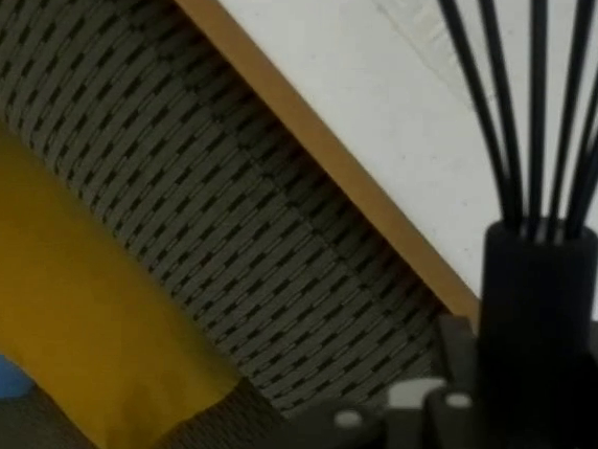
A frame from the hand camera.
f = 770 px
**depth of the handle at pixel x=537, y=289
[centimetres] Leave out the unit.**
13.9

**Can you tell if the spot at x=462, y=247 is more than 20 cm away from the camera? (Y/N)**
Y

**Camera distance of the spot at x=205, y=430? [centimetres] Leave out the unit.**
75.5

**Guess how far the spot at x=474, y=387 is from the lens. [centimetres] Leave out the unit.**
13.0

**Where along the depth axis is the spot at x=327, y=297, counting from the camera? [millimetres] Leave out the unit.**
394

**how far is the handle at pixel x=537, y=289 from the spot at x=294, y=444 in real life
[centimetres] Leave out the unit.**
5.7

